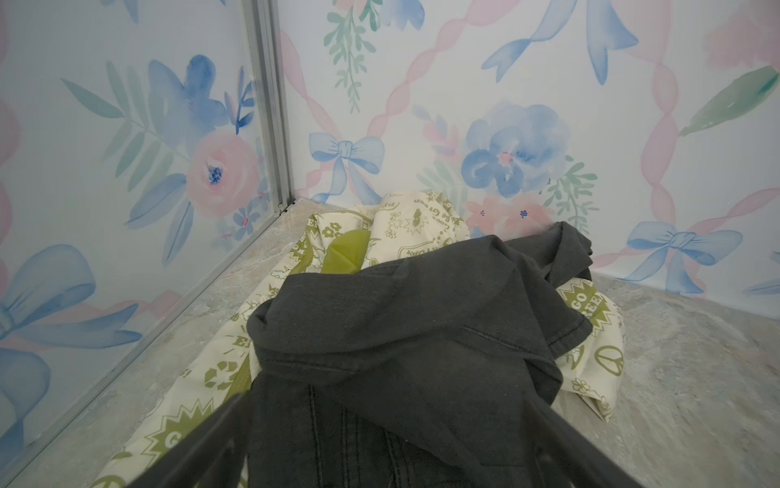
Relative to the jaws, the side-to-side position of the dark grey garment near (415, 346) is 2.7cm to the right.
Along the tool axis, the dark grey garment sits beyond the tool tip by 9.7cm.
